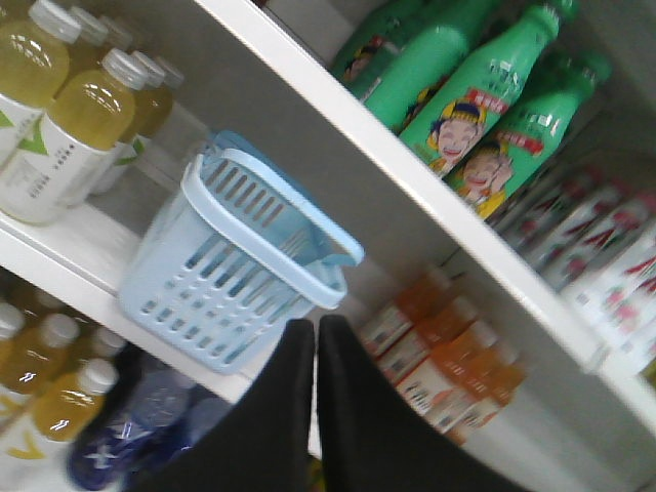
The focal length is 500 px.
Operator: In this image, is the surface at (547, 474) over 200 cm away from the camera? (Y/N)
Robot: N.
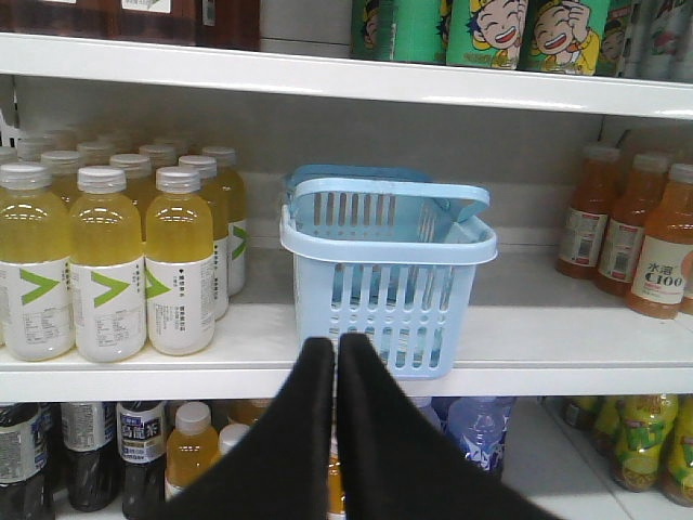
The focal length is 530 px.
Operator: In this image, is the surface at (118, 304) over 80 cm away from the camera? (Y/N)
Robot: N.
